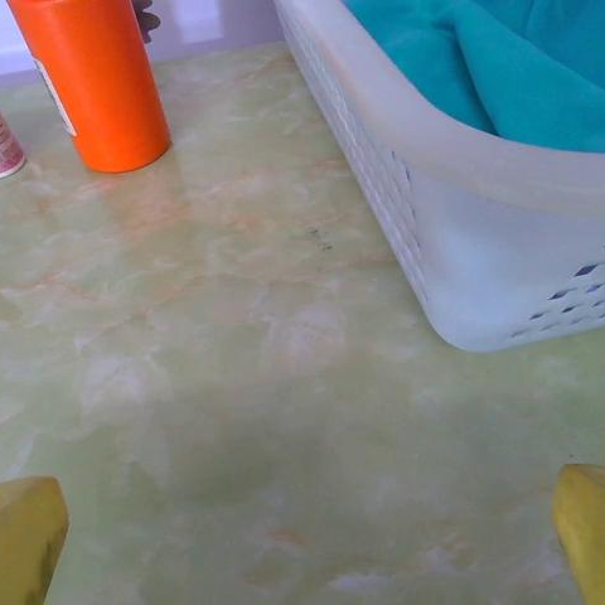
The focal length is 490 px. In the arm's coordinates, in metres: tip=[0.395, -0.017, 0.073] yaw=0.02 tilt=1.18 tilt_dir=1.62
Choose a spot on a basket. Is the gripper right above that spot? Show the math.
Basket: pixel (459, 165)
Where the gripper would land: (322, 577)
Error right in the image ≈ 0.029 m
Error up in the image ≈ 0.036 m
Image right, in the arm's axes = (cos(yaw), sin(yaw)) = (cos(0.02), sin(0.02)) = (1.000, 0.020)
Image up, in the arm's axes = (-sin(yaw), cos(yaw)) = (-0.020, 1.000)
Move = error right × image right + error up × image up = 0.029 × (1.000, 0.020) + 0.036 × (-0.020, 1.000) = (0.028, 0.037) m
Target = tip + move = (0.395, -0.017) + (0.028, 0.037) = (0.423, 0.020) m
Distance to move = √(0.028² + 0.037²) = 0.046 m
Lined up (within 0.02 m)? 0.046 ≥ 0.02, so no
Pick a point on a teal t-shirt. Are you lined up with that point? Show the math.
Teal t-shirt: pixel (547, 64)
Where the gripper would land: (322, 577)
Error right in the image ≈ 0.095 m
Error up in the image ≈ 0.156 m
Image right, in the arm's axes = (cos(yaw), sin(yaw)) = (cos(0.02), sin(0.02)) = (1.000, 0.020)
Image up, in the arm's axes = (-sin(yaw), cos(yaw)) = (-0.020, 1.000)
Move = error right × image right + error up × image up = 0.095 × (1.000, 0.020) + 0.156 × (-0.020, 1.000) = (0.092, 0.158) m
Target = tip + move = (0.395, -0.017) + (0.092, 0.158) = (0.487, 0.141) m
Distance to move = √(0.092² + 0.158²) = 0.183 m
Lined up (within 0.02 m)? 0.183 ≥ 0.02, so no
